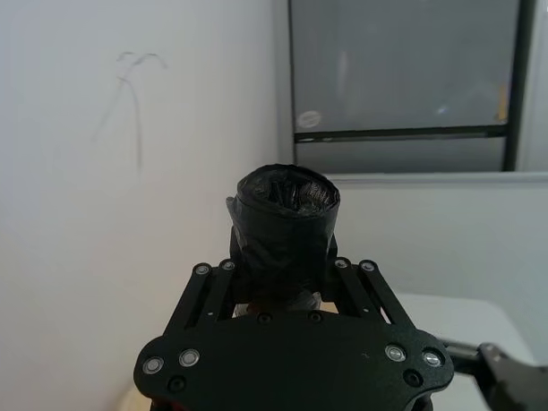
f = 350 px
The camera sees pixel (200,345) at a depth of 107 millimetres.
The photo places pixel (217,44) at a depth of 667 millimetres.
The distance from the camera to pixel (2,203) is 281 millimetres.
Comparing pixel (89,231) and pixel (338,54), the more distant object is pixel (338,54).
From the look of it, pixel (512,115) is 999 millimetres from the camera.
